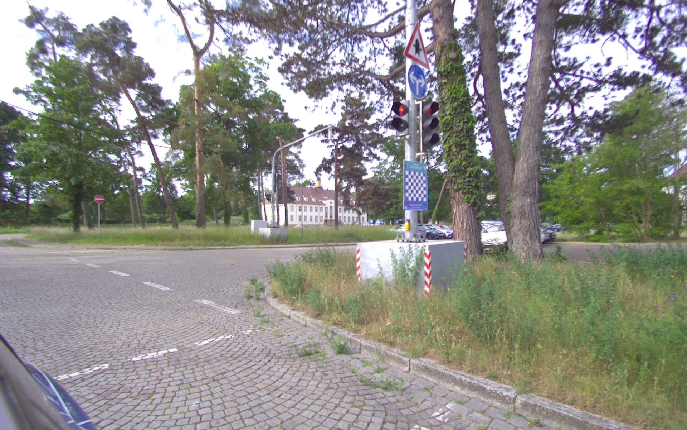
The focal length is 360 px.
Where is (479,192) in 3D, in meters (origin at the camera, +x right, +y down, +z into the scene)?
(3.42, -0.49, 8.62)

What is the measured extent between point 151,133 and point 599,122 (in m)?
34.3

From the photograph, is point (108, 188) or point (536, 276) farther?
point (108, 188)

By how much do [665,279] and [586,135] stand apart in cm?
837

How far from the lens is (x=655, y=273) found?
251 inches

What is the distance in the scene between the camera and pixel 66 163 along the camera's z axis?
25.0m

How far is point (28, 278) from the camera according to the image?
9459 mm

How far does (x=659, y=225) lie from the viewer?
24.8 meters

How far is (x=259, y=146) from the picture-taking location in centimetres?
3812

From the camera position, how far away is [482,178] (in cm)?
861

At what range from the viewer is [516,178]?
8.78 meters

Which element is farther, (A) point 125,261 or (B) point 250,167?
(B) point 250,167

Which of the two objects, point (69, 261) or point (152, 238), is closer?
point (69, 261)

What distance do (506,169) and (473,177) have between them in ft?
3.71

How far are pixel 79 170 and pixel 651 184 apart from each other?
38131mm

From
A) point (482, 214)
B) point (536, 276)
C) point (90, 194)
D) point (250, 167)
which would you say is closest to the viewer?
point (536, 276)

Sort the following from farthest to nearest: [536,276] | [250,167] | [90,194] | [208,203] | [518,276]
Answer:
[250,167]
[208,203]
[90,194]
[518,276]
[536,276]

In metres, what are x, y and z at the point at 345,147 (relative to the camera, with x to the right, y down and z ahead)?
(0.82, -7.35, 40.62)

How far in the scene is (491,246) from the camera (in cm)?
881

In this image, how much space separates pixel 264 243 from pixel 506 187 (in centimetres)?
1792

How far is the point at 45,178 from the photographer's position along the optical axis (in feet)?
82.2

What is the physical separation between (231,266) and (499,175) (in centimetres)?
899

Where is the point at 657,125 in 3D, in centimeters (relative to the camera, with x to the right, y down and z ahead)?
(2144, -576, 2395)
